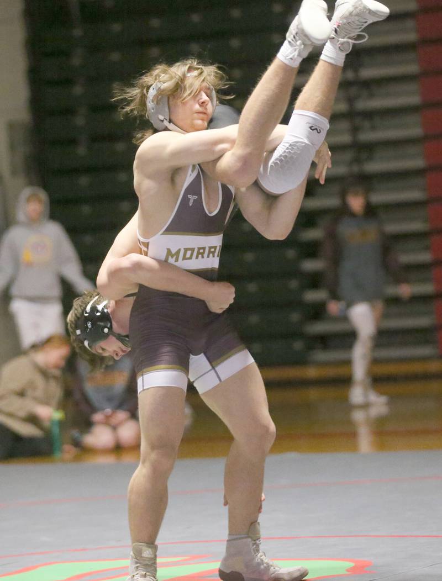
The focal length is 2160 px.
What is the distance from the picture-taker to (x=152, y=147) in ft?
19.4

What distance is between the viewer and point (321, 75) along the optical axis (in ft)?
18.6

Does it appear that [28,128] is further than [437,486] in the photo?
Yes

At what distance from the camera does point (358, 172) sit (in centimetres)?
2002

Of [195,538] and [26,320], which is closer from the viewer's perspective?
[195,538]

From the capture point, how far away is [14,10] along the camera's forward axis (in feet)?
64.4

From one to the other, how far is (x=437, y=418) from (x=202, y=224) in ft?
27.2

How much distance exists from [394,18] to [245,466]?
14.0 m

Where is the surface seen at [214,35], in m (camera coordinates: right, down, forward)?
(-0.06, -2.40, 20.28)

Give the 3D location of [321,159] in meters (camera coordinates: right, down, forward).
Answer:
(0.28, -0.37, 6.06)

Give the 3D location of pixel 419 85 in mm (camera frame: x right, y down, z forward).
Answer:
(1828, -1883, 19852)

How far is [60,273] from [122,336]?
10182 millimetres

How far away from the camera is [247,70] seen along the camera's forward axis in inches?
787

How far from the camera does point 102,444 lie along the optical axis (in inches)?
545

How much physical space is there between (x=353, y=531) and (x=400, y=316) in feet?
39.6

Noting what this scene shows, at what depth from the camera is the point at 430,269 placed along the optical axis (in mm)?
19911

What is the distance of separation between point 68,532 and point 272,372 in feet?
36.0

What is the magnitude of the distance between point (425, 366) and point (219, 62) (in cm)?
355

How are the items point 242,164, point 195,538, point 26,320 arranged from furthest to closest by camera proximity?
point 26,320, point 195,538, point 242,164

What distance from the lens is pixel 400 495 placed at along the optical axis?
363 inches

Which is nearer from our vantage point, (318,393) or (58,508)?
(58,508)

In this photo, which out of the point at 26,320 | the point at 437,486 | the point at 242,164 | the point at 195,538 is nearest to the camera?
the point at 242,164

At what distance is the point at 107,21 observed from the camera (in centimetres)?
2050
